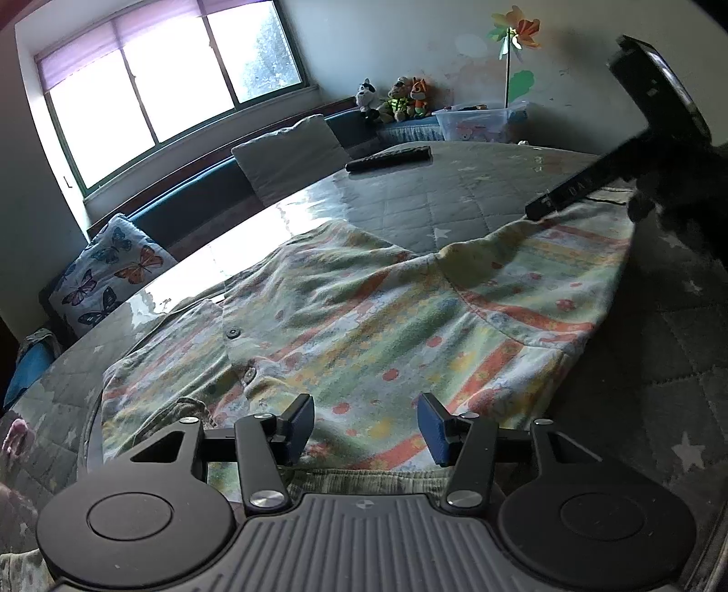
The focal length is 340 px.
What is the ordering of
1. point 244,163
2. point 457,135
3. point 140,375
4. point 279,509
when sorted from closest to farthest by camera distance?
point 279,509, point 140,375, point 457,135, point 244,163

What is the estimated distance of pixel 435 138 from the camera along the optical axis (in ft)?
5.49

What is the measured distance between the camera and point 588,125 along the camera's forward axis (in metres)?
1.13

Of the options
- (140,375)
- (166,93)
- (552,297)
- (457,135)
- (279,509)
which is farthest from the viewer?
(166,93)

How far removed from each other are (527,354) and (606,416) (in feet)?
0.19

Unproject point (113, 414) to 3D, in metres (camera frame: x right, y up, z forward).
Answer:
(-0.248, -0.093, 0.252)

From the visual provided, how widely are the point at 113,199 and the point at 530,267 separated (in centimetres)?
264.7

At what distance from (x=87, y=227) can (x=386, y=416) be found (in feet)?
7.66

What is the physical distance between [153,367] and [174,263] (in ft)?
4.59

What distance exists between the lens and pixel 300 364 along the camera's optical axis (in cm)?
23.3

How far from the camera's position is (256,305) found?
319 millimetres

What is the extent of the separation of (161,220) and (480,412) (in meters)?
1.89

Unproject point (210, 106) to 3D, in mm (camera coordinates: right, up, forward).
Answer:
(-1267, 1713, 2117)

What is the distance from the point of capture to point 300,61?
7.615 feet

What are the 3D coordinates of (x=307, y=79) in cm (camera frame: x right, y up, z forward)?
(-53.3, 213.6, 243.7)

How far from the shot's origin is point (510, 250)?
26.0cm

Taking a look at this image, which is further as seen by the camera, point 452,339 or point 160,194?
point 160,194

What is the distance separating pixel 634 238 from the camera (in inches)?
9.09

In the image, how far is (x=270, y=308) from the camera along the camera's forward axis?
30.5cm

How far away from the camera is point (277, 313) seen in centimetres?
29.4

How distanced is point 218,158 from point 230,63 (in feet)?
3.39

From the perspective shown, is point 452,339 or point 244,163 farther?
point 244,163

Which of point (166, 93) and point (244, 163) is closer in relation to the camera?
point (244, 163)
